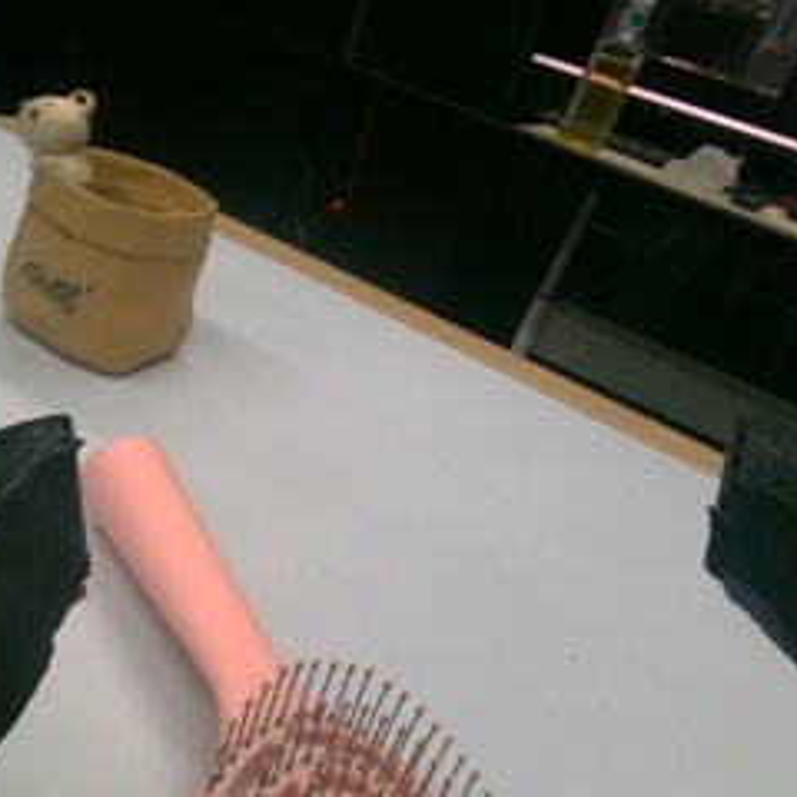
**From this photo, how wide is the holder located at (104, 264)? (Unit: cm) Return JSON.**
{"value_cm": 7.7}

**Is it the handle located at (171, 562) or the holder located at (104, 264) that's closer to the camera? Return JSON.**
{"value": "handle"}

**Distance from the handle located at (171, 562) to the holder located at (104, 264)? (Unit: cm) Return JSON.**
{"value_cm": 14.3}

